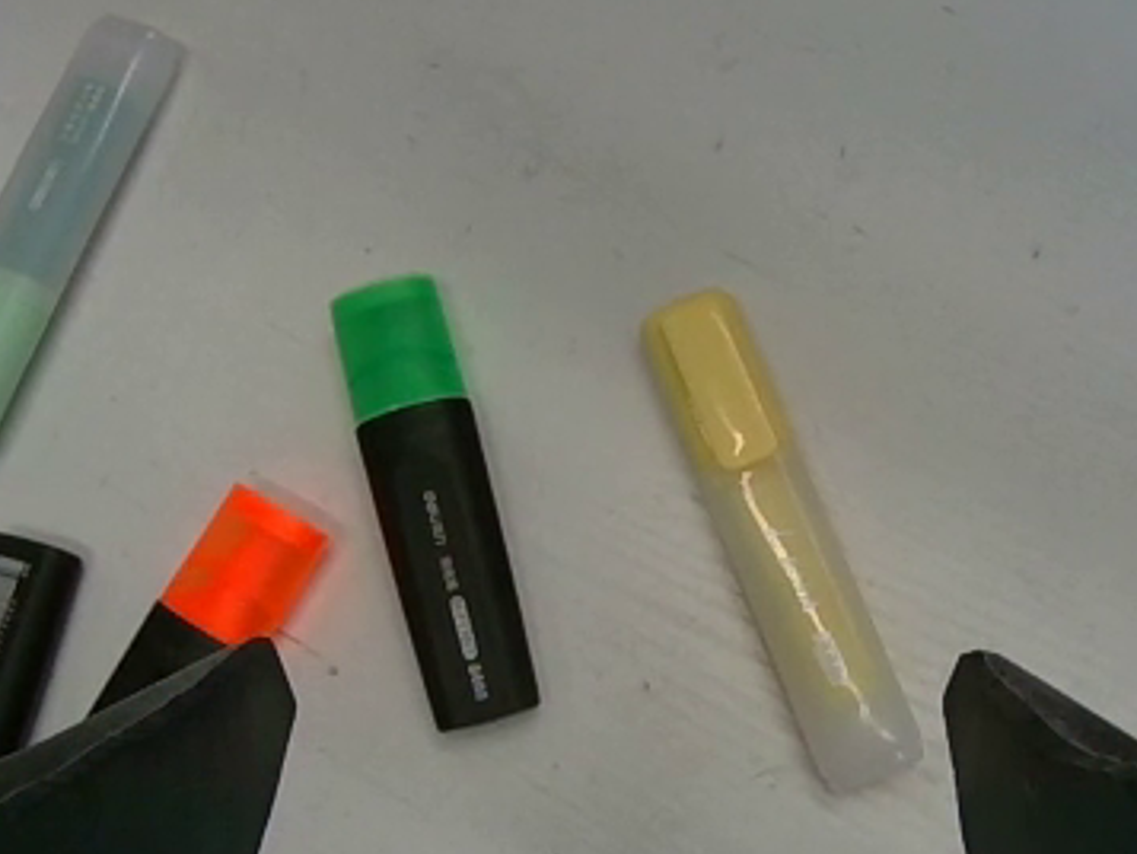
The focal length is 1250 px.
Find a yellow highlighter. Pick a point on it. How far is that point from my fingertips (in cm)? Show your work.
Where the fingertips would meet: at (613, 680), depth ≈ 14.9 cm
Yellow highlighter: at (826, 648), depth ≈ 27.1 cm
Ahead = object depth − fingertip depth = 27.1 − 14.9 = 12.2 cm
Right of the fingertips ≈ 4.1 cm
Down from the fingertips ≈ 0.7 cm
Distance = √(ahead² + right² + down²) = √(12.2² + 4.1² + 0.7²) = 12.9 cm
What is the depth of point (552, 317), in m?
0.303
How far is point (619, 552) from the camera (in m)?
0.291
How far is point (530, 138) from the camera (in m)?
0.313
